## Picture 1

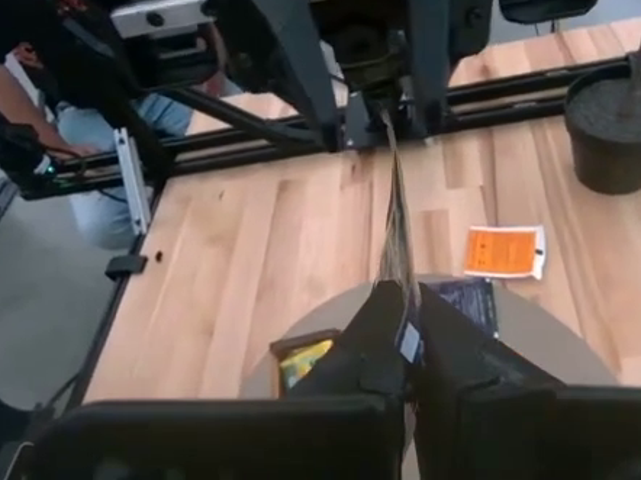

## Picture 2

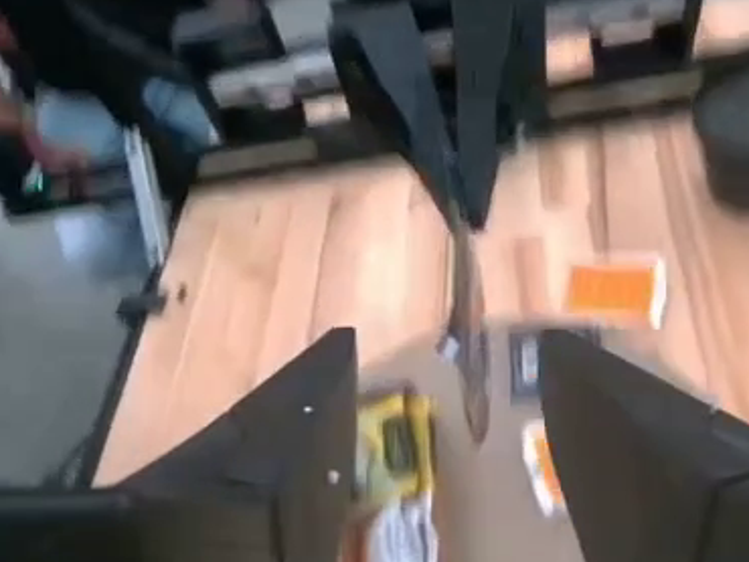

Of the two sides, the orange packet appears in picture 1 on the right.
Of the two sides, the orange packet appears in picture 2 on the right.
